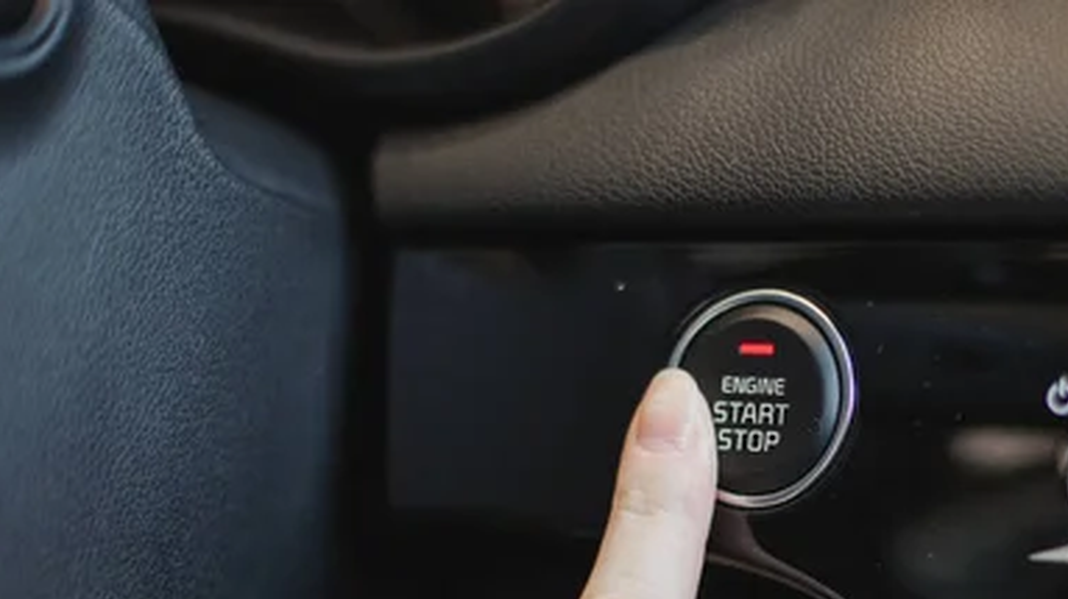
Give me the longest visible dimension of the engine start stop button at 771,394.
3.6 cm.
What is the distance between the camera and the engine start stop button at 771,394?
49.8 cm.
